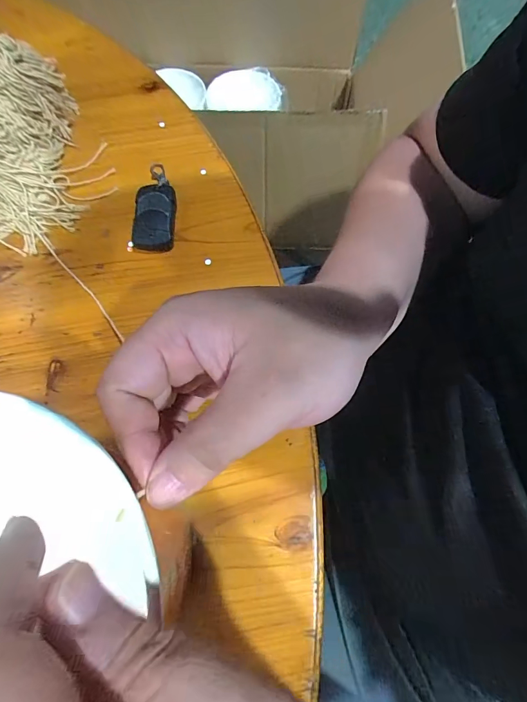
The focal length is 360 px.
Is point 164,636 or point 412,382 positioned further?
point 412,382

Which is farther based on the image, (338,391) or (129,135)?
(129,135)

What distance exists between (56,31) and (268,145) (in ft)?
0.890

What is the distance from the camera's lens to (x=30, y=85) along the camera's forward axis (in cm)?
31.7

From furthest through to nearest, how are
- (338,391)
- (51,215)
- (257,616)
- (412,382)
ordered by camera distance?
1. (51,215)
2. (412,382)
3. (257,616)
4. (338,391)

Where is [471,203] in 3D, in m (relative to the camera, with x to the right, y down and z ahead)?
(0.152, -0.108, 0.263)

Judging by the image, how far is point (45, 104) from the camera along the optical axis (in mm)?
328

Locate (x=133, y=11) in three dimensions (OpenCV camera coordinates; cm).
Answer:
(-28.0, -72.9, 77.3)

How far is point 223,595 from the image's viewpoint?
0.230m

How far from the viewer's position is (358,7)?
0.818 m

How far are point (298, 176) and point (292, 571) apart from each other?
0.537 m

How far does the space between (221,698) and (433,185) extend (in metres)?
0.306

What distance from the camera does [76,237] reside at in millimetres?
318

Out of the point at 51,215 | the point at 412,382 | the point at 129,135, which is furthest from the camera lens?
the point at 129,135

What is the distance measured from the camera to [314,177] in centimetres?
56.9

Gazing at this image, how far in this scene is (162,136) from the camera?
354mm

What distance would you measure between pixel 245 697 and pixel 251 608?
17.6 cm

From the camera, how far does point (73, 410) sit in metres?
0.268

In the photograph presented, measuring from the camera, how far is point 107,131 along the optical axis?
1.178 feet

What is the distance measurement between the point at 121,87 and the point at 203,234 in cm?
20.2

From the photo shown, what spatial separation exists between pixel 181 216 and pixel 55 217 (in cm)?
11.1

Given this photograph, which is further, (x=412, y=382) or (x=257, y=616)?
(x=412, y=382)

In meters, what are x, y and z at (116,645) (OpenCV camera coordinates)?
(-0.034, 0.067, 0.082)
